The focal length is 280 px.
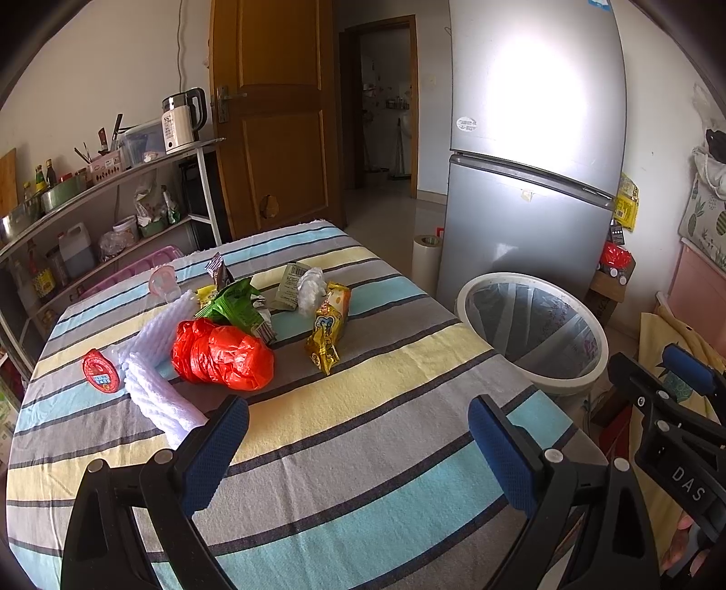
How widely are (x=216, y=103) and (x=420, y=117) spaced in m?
1.912

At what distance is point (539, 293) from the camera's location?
1.344ft

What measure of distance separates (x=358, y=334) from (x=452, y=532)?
0.183 m

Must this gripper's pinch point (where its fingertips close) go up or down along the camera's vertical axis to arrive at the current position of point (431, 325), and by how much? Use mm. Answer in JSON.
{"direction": "up", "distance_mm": 28}

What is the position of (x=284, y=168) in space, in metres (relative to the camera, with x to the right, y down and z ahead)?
(-0.392, -0.768, 1.253)

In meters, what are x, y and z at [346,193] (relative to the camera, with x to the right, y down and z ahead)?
(-0.147, -1.294, 2.707)

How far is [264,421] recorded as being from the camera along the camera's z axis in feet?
0.603

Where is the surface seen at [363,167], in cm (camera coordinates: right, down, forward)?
(3.1, -169.6, 283.4)

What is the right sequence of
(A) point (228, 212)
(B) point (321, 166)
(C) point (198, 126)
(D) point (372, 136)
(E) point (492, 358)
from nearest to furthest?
(E) point (492, 358), (C) point (198, 126), (A) point (228, 212), (B) point (321, 166), (D) point (372, 136)

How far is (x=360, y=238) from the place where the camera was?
172.1 centimetres

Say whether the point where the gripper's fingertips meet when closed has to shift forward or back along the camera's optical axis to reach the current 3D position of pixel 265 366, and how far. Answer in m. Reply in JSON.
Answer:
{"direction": "forward", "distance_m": 0.040}

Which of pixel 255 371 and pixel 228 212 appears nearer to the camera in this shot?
pixel 255 371

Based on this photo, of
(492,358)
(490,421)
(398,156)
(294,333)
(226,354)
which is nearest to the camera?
(490,421)

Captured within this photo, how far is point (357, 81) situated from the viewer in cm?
218.8

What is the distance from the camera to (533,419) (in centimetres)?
17.2

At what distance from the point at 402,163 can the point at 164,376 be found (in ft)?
12.915

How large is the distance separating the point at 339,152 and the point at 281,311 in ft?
5.127

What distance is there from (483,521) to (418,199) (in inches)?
109.29

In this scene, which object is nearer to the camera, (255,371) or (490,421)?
(490,421)

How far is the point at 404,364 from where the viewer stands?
22.6 cm

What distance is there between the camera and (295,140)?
1217 millimetres

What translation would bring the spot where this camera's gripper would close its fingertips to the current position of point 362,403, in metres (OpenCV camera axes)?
(0.002, 0.028, 0.066)

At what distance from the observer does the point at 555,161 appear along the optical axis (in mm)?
478

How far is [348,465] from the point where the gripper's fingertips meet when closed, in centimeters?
6.5

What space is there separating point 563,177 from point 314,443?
2.471ft

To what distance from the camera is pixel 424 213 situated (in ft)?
7.055

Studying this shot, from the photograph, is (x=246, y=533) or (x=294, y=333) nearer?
(x=246, y=533)
